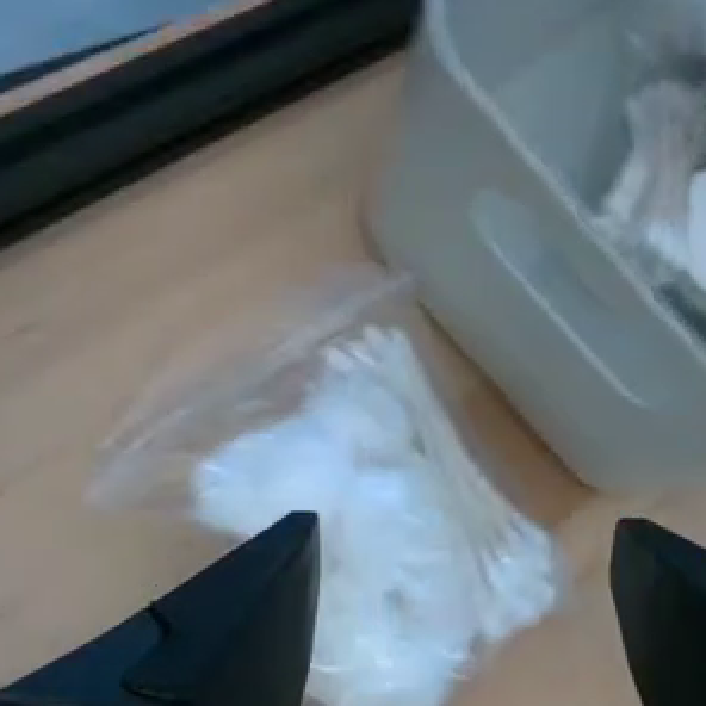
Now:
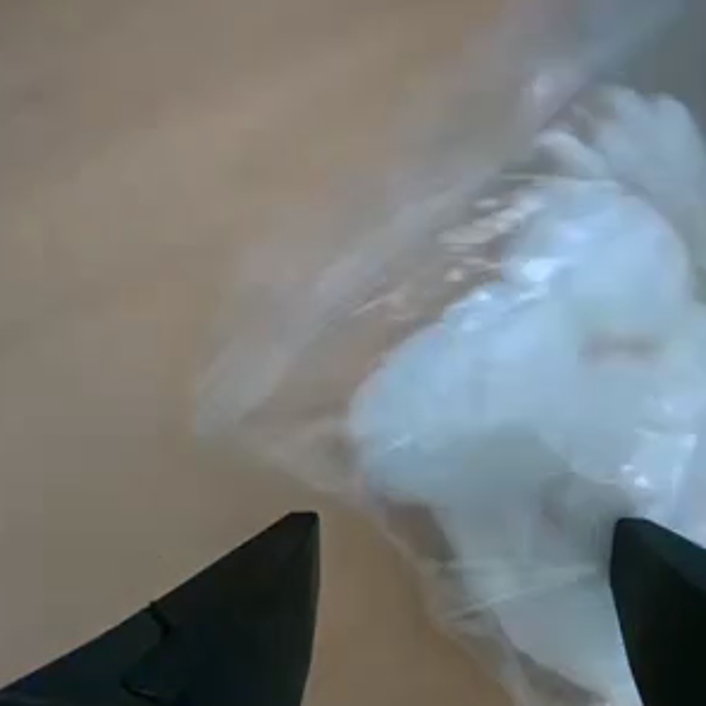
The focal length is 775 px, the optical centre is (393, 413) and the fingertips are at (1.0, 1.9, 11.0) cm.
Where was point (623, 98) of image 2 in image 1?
[369, 328]
